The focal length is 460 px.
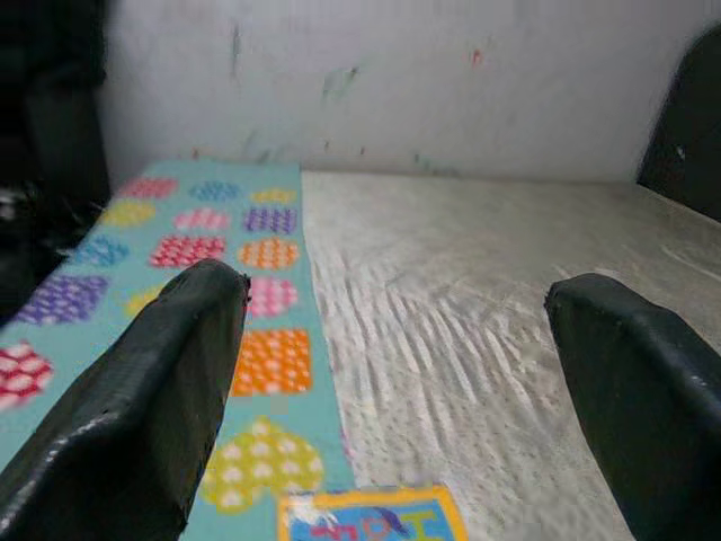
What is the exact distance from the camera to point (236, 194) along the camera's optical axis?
111.5cm

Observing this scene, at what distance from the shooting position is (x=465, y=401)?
0.579m

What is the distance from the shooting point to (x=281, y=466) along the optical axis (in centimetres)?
46.9

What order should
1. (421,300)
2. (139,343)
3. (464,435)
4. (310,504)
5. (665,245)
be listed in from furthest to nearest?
1. (665,245)
2. (421,300)
3. (464,435)
4. (310,504)
5. (139,343)

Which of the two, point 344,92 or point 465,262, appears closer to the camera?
point 465,262

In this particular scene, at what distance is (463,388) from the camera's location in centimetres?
60.1

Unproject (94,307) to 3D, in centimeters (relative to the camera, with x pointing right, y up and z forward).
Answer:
(-39.7, -6.0, 67.4)

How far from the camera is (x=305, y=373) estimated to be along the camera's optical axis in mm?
593

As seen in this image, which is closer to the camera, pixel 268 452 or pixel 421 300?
pixel 268 452

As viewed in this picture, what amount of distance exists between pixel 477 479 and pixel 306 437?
7.28 inches

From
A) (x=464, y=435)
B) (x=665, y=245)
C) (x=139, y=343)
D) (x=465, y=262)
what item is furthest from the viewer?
(x=665, y=245)

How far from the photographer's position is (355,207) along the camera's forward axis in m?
1.134

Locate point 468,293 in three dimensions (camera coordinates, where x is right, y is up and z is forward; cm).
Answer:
(18.6, -4.9, 81.8)

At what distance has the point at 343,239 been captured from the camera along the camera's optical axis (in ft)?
3.172

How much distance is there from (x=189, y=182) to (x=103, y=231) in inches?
12.28

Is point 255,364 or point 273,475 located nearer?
point 273,475

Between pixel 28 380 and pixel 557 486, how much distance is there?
60.5 cm

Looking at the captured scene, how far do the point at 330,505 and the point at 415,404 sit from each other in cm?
17.6

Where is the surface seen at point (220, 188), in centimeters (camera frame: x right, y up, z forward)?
(-35.4, 19.1, 113.2)

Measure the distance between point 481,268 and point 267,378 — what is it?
0.508 m

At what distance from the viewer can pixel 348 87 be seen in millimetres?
1317

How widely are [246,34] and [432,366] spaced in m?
1.033

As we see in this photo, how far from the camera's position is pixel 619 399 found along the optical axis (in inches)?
3.08
